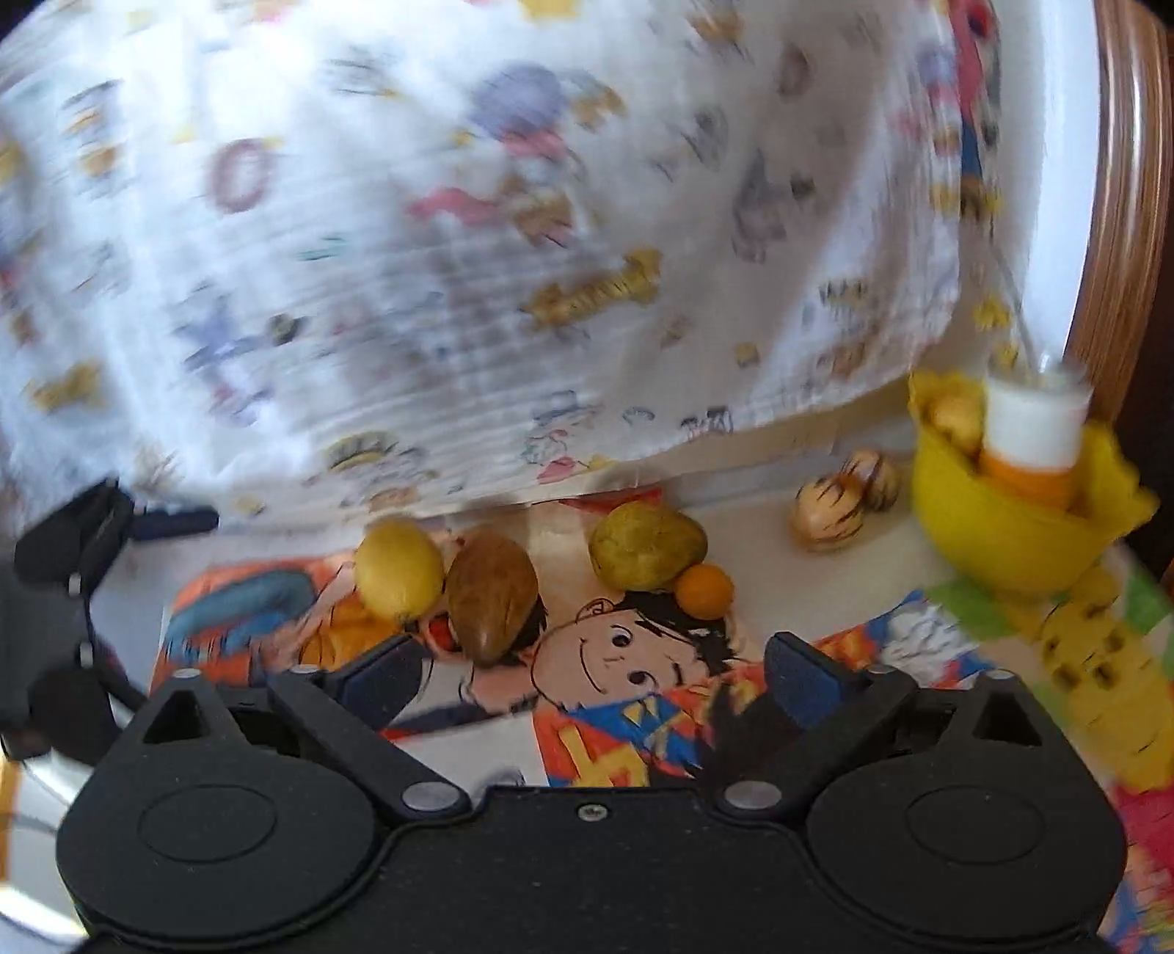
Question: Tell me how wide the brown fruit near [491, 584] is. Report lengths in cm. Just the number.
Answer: 4.9

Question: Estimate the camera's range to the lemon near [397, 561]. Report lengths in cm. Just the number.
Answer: 29.6

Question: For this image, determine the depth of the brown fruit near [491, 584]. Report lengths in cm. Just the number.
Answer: 28.4

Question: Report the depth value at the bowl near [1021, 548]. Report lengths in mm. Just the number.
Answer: 270

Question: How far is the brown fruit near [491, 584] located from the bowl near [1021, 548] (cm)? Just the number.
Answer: 32.6

